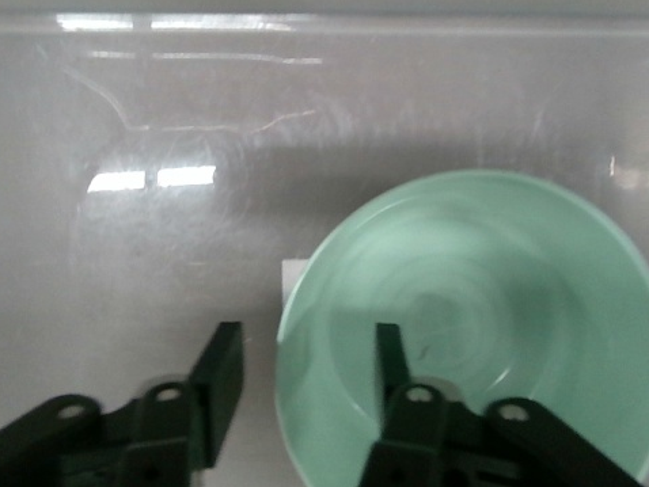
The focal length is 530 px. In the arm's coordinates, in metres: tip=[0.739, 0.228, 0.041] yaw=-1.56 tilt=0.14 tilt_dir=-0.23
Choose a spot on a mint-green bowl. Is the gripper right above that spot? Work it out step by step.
Mint-green bowl: pixel (517, 293)
Where the gripper would land: (308, 352)
Error right in the picture ≈ 0.081 m
Error up in the picture ≈ 0.016 m
Picture right, in the arm's axes = (cos(yaw), sin(yaw)) = (cos(-1.56), sin(-1.56)) = (0.011, -1.000)
Picture up, in the arm's axes = (-sin(yaw), cos(yaw)) = (1.000, 0.011)
Move = error right × picture right + error up × picture up = 0.081 × (0.011, -1.000) + 0.016 × (1.000, 0.011) = (0.017, -0.081) m
Target = tip + move = (0.739, 0.228) + (0.017, -0.081) = (0.756, 0.147) m
Distance to move = √(0.017² + (-0.081)²) = 0.083 m
Lined up (within 0.02 m)? 0.083 ≥ 0.02, so no
